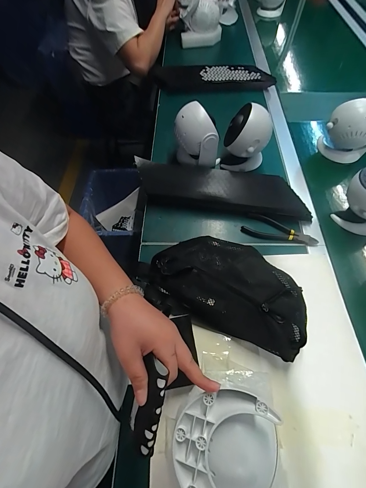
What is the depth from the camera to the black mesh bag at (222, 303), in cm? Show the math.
Edge pixels: (156, 254), (299, 353)
Physical size parallel to the image plane ≈ 31.6 cm
Size in the image = √((299 - 156)² + (353 - 254)²) = 174 px
Focal length ≈ 250 px
Depth = focal length · physical size / size in the image = 250 · 31.6 / 174 = 45.4 cm
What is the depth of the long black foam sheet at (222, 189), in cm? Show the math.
Edge pixels: (141, 183), (305, 204)
Physical size parallel to the image plane ≈ 38.7 cm
Size in the image = √((305 - 141)² + (204 - 183)²) = 165 px
Depth = focal length · physical size / size in the image = 250 · 38.7 / 165 = 58.6 cm
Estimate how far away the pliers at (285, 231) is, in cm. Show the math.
Edge pixels: (241, 226), (318, 244)
Physical size parallel to the image plane ≈ 16.9 cm
Size in the image = √((318 - 241)² + (244 - 226)²) = 79 px
Depth = focal length · physical size / size in the image = 250 · 16.9 / 79 = 53.5 cm
